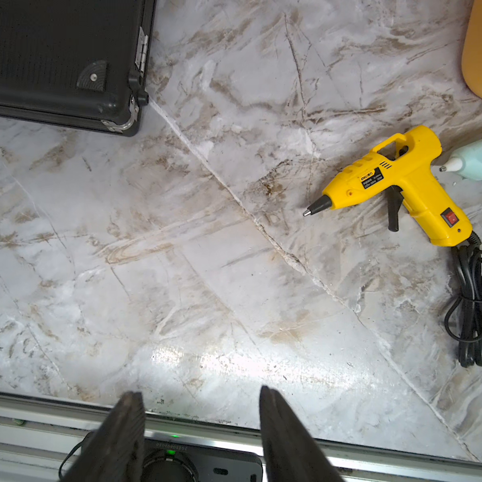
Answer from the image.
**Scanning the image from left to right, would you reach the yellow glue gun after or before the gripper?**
after

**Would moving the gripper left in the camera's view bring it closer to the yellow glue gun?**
no

